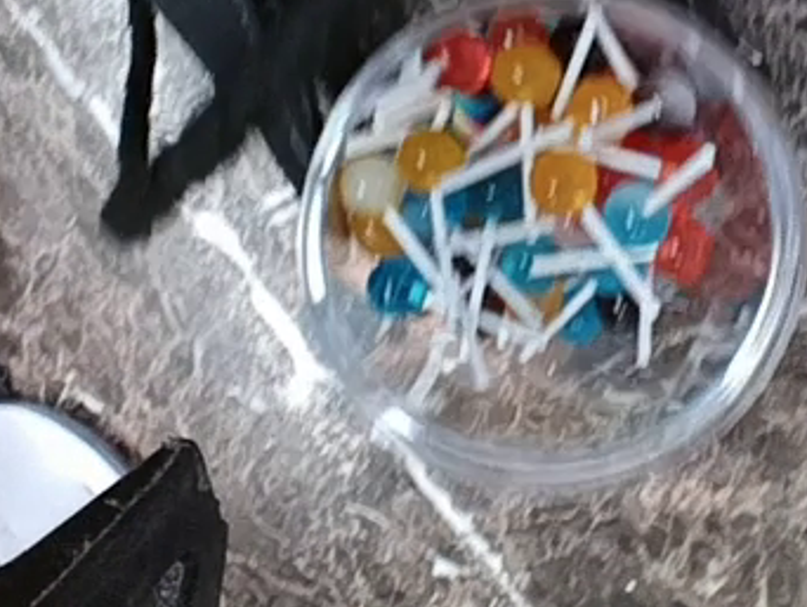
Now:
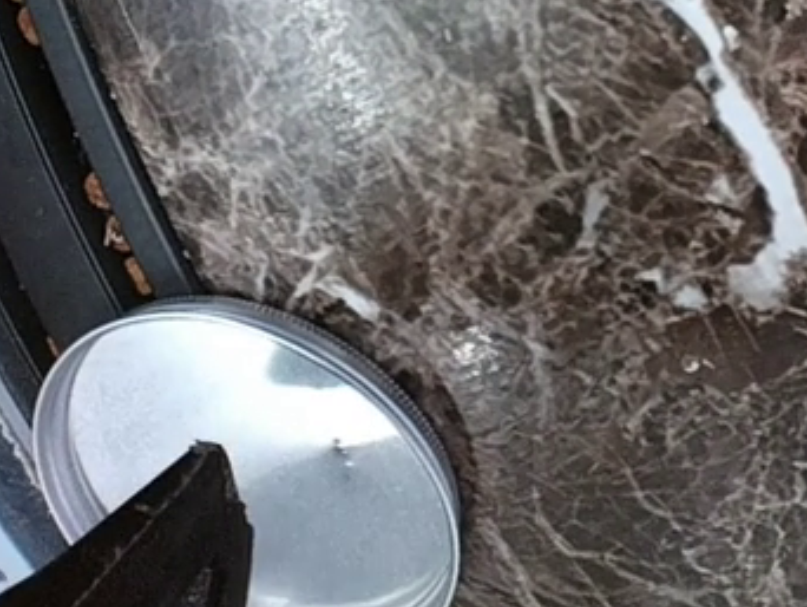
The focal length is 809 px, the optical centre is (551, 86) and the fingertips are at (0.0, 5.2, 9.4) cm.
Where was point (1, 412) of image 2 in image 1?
out of view
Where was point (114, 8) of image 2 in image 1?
out of view
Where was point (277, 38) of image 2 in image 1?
[36, 263]
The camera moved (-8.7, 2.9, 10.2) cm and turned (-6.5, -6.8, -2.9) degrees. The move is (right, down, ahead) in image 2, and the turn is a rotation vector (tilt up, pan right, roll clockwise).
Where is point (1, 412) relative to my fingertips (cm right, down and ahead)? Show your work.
Match in image 1: out of view, so can't triangulate
Estimated depth ≈ 13.5 cm
Right of the camera ≈ -11.7 cm
Down from the camera ≈ 6.9 cm
From the fingertips = (right, down, depth) − fingertips = (-11.7, 6.9, 13.5) − (0.0, 5.2, 9.4) = (-11.7, 1.7, 4.1) cm
Between the fingers? no
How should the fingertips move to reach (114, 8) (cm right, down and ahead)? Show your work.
Match in image 1: out of view, so can't triangulate
Estimated depth ≈ 12.5 cm
Right of the camera ≈ -7.5 cm
Down from the camera ≈ -1.3 cm
From the fingertips = (right, down, depth) − fingertips = (-7.5, -1.3, 12.5) − (0.0, 5.2, 9.4) = (-7.5, -6.5, 3.1) cm
Between the fingers? no
